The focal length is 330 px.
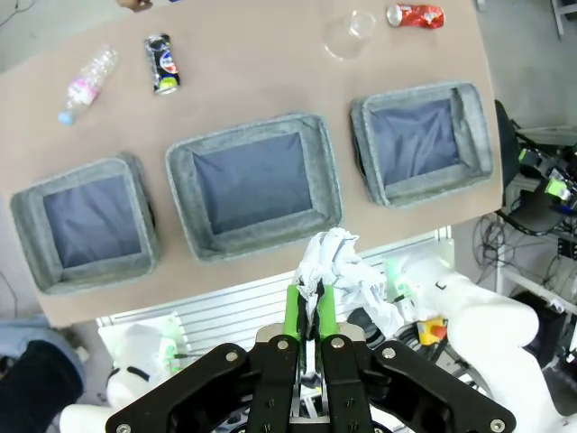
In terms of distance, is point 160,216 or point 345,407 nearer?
point 345,407

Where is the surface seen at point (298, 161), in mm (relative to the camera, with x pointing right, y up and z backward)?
(13, 116, -628)

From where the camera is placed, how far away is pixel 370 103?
1.874ft

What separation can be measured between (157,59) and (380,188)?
472mm

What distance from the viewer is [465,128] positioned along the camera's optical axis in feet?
2.097

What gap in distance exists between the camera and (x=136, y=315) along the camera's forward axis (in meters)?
0.783

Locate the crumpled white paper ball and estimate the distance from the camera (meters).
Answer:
(342,265), 0.151 meters

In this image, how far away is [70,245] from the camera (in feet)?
1.893

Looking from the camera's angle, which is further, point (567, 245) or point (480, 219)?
point (480, 219)

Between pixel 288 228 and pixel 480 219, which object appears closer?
pixel 288 228

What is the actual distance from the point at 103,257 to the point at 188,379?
622 mm

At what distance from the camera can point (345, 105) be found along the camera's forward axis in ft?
2.049

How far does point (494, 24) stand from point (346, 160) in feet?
5.858

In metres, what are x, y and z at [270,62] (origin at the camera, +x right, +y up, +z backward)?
(-0.040, 0.304, -0.578)

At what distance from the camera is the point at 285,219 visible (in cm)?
65.3

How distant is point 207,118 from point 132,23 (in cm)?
26.2

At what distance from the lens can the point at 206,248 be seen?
613mm

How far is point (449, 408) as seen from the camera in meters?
0.073
